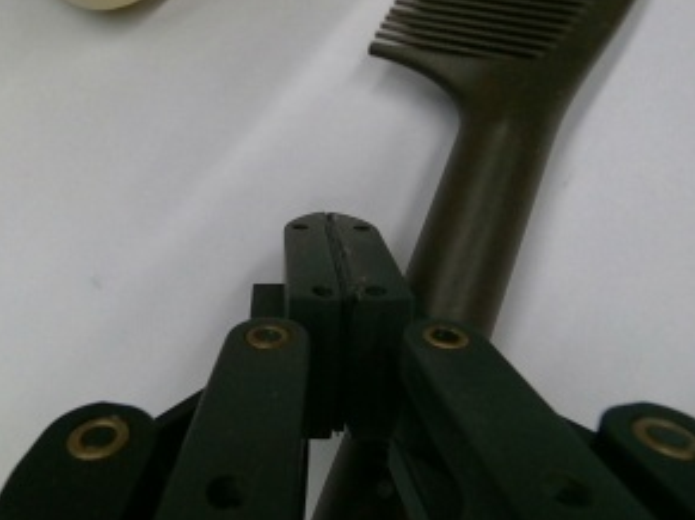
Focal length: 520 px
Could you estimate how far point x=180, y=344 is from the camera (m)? I'd estimate 0.114m.
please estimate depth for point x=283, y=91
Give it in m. Depth: 0.130m.
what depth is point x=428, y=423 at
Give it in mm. Around 65mm.
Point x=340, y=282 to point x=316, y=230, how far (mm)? Around 19mm, point to point.
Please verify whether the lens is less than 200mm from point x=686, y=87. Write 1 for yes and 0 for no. 1
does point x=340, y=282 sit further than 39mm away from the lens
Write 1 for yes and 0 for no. 1
